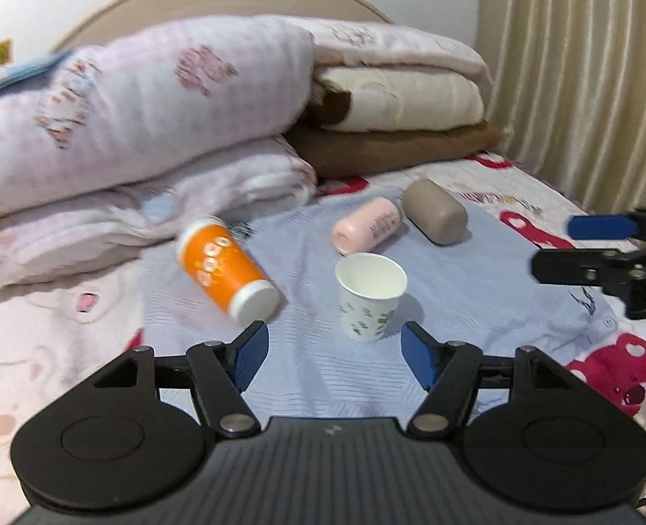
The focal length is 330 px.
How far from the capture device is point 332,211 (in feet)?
1.876

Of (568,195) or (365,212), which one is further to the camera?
(568,195)

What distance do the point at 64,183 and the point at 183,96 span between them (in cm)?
21.1

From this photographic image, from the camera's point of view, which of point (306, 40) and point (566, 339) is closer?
point (566, 339)

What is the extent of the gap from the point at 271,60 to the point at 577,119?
1.077m

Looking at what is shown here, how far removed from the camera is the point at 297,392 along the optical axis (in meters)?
0.304

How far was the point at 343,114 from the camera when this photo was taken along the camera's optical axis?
2.042ft

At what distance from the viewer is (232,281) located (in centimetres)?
35.2

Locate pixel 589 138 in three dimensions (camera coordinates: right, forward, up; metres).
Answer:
(0.904, 0.782, 0.414)

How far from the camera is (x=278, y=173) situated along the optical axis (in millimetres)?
518

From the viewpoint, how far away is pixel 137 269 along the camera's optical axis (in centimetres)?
45.8

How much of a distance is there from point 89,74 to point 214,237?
30.8 cm

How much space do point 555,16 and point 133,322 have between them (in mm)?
1544

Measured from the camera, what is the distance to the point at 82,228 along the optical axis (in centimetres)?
38.7

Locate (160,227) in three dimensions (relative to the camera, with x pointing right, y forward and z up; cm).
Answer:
(-25.0, 46.1, 5.2)

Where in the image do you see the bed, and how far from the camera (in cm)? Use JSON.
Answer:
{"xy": [482, 283], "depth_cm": 43.7}

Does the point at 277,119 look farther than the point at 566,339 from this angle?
Yes

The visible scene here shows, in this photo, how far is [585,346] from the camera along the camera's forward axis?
1.136 feet
